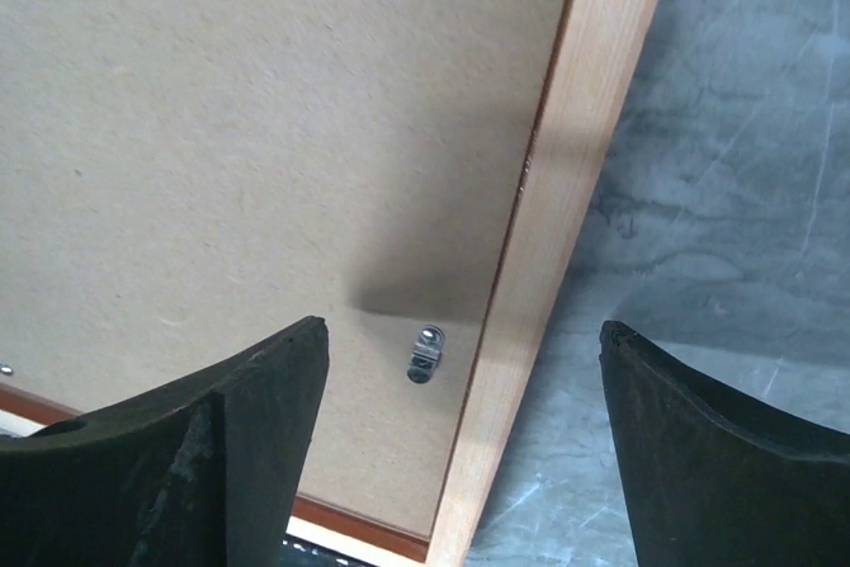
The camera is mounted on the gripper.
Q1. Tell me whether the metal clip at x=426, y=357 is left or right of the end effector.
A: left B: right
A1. A

